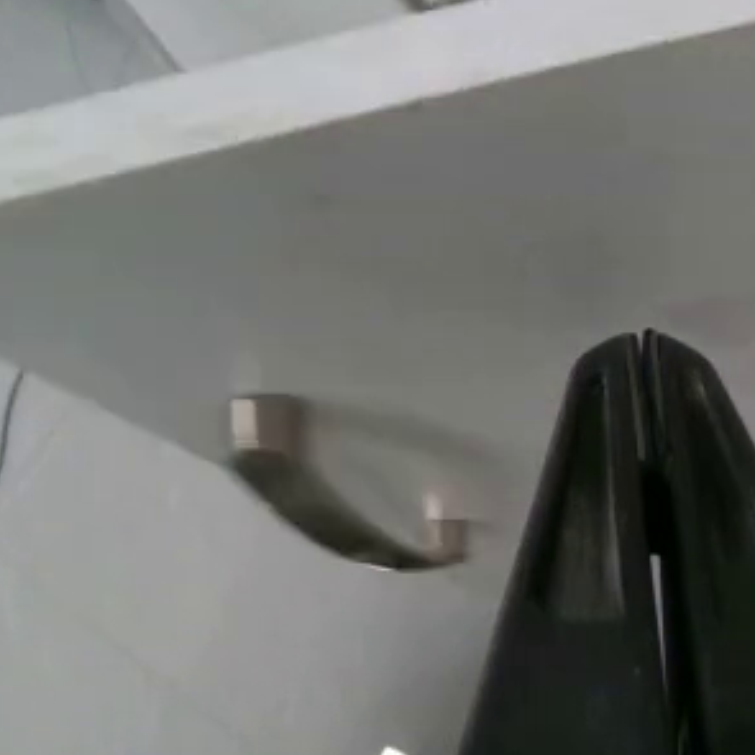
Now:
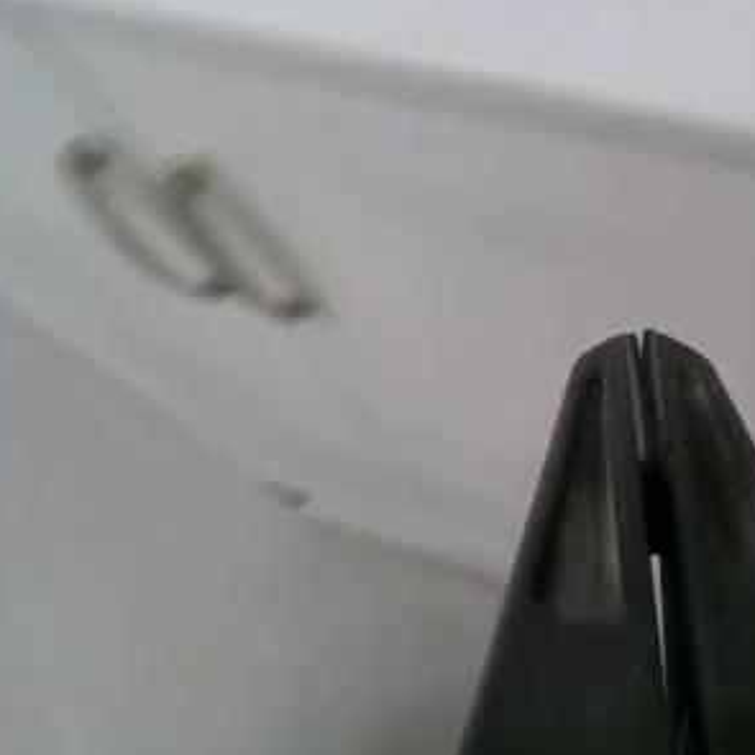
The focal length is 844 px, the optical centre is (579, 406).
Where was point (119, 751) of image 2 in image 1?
[234, 599]
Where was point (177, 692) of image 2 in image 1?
[298, 553]
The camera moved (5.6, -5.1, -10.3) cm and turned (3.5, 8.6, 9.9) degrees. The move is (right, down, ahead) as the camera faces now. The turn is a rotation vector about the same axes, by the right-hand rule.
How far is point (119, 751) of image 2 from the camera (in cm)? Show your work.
In image 1: (234, 599)
Lens distortion: small
Corrected for the turn = (234, 599) rotated by (-3.5, -8.6, -9.9) degrees = (116, 745)
Parallax in y = 745 - 751 = -6 px, too small to triangulate
Estimated depth ≈ 102.5 cm
